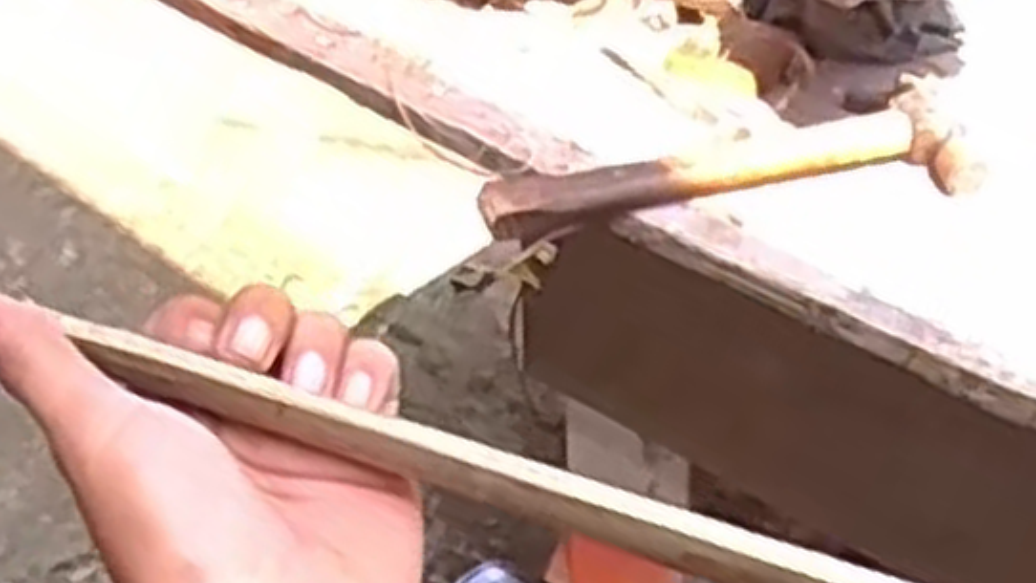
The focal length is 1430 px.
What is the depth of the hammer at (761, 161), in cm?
70.3
